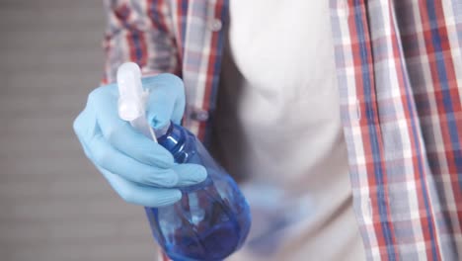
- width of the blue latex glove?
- 10.7 cm.
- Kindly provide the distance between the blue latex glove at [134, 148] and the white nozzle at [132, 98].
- 5.6 cm.
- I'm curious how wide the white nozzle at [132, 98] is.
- 2.1 cm.
